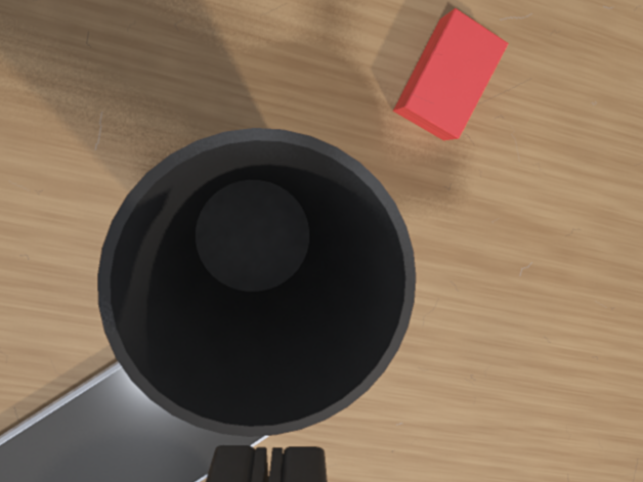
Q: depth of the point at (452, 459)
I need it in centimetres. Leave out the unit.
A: 26.1
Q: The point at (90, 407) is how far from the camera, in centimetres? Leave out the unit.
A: 21.5
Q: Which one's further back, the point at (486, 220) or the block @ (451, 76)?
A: point at (486, 220)
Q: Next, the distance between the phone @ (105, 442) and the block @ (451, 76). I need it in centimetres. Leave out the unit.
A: 22.6
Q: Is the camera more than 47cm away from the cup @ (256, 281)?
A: no
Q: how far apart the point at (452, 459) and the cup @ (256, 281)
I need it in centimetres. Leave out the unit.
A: 14.7
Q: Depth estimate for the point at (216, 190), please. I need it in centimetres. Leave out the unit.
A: 20.9
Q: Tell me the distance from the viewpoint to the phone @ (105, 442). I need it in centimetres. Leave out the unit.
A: 21.8
